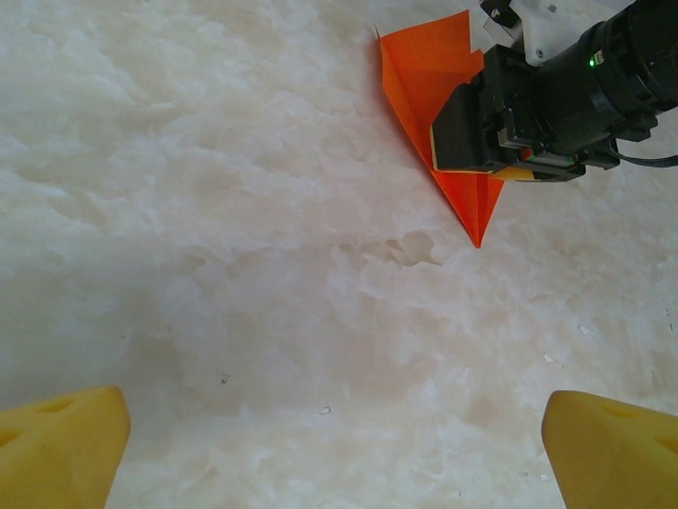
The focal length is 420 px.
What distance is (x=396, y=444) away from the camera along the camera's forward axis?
235 millimetres

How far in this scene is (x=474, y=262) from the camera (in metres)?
0.31

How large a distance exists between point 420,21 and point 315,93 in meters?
0.18

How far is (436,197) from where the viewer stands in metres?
0.33

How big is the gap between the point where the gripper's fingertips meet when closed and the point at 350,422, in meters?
0.15

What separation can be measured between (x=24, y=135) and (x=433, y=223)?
0.860ft

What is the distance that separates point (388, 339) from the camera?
260 mm

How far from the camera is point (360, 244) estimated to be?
0.917ft

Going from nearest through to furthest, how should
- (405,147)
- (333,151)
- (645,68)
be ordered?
(645,68)
(333,151)
(405,147)

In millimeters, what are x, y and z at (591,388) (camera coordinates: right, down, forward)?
(194, 97, 308)

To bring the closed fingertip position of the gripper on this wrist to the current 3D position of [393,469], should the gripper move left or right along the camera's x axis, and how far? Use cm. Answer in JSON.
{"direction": "right", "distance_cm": 3.3}

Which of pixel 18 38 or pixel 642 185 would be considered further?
pixel 642 185

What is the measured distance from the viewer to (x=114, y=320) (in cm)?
20.6

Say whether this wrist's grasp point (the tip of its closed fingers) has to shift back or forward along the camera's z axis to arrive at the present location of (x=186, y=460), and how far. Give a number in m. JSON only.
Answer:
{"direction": "forward", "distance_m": 0.100}

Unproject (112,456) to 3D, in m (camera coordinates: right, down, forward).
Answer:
(-0.048, 0.043, 0.090)

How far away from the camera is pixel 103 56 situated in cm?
26.2

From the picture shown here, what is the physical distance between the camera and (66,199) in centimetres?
22.0

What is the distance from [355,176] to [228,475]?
0.20m

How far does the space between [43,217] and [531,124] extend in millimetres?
272

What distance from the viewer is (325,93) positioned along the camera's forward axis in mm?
323

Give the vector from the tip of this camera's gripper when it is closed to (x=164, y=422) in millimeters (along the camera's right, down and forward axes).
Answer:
(-80, 44, 103)

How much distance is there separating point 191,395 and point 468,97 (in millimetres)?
247

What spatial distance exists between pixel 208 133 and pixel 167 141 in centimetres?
2.7

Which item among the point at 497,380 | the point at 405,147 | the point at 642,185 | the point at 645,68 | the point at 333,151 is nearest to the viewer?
the point at 645,68

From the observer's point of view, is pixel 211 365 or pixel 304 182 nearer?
pixel 211 365

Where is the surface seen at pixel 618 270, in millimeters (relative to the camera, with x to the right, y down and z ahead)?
(261, 12, 375)

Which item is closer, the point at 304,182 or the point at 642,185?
the point at 304,182
